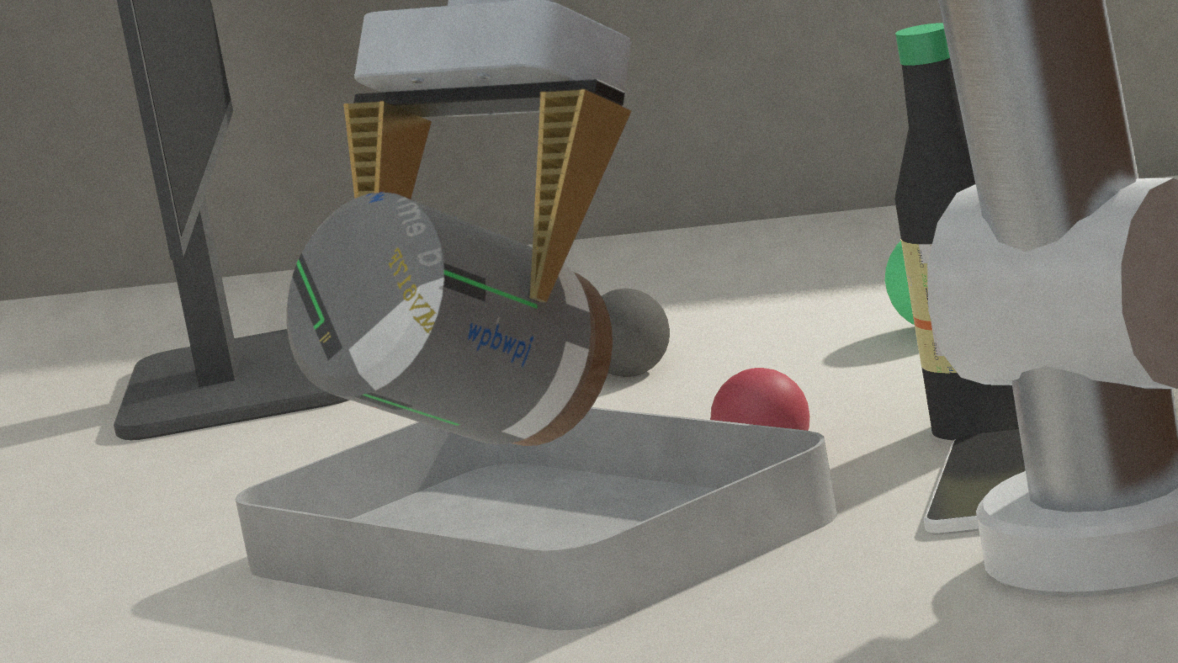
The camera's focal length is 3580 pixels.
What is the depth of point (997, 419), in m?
2.01
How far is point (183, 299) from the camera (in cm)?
242.9
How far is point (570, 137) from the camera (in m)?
1.35
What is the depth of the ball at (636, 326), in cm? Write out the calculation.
Real span ≈ 5.4 cm
Edge pixels: (633, 290), (641, 374)
Span in the image = √((641 - 633)² + (374 - 290)²) = 84 px
Depth = focal length · real span / span in the image = 3580 · 5.4 / 84 = 230.1 cm
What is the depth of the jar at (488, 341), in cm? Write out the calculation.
Real span ≈ 13.1 cm
Edge pixels: (295, 267), (603, 386)
Span in the image = √((603 - 295)² + (386 - 267)²) = 330 px
Depth = focal length · real span / span in the image = 3580 · 13.1 / 330 = 142.1 cm
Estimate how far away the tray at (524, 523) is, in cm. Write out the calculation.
Real span ≈ 33.6 cm
Edge pixels: (245, 546), (834, 498)
Span in the image = √((834 - 245)² + (546 - 498)²) = 591 px
Depth = focal length · real span / span in the image = 3580 · 33.6 / 591 = 203.5 cm
